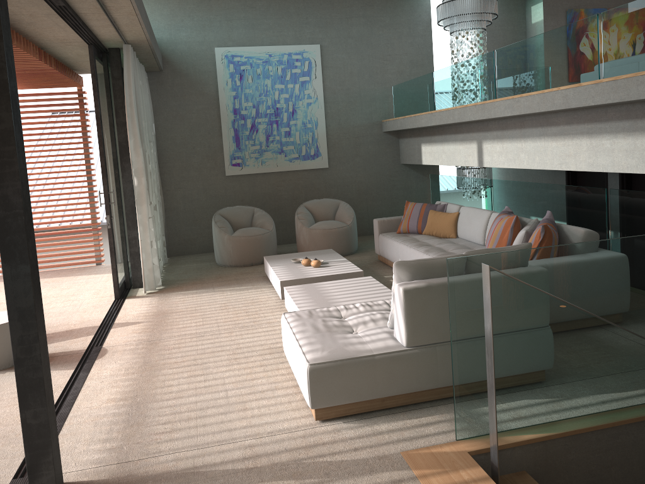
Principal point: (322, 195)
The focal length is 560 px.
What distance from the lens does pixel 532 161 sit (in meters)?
5.90

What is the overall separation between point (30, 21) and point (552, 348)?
5171mm

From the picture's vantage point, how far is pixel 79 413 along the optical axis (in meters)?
3.59

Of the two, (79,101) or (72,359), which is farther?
(79,101)

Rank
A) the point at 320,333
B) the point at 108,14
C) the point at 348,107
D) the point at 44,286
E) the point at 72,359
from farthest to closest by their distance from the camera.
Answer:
the point at 348,107, the point at 44,286, the point at 108,14, the point at 72,359, the point at 320,333

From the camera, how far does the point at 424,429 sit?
121 inches

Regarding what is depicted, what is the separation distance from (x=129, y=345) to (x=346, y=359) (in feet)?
8.07

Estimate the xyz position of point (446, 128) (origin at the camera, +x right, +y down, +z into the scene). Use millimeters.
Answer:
(1750, -942, 7830)

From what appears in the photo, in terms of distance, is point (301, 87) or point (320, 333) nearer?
point (320, 333)

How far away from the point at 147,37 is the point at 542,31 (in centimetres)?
678

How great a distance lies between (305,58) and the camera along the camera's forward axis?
9208 millimetres

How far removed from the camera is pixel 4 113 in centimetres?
253

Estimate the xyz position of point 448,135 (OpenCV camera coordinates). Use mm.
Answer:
(1763, -833, 7807)

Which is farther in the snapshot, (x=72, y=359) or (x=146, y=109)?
(x=146, y=109)

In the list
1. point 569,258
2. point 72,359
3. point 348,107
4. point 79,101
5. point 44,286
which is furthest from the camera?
point 348,107

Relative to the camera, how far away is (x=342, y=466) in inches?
110

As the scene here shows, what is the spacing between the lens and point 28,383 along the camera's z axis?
2.63m

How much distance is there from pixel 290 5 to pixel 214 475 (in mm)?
7783

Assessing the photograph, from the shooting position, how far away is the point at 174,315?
5650 millimetres

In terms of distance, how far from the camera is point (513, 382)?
299cm

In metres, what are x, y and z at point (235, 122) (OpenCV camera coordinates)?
(-1.41, -1.18, 9.03)

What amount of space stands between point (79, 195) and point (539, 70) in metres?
10.2

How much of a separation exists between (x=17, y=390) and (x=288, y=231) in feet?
22.4
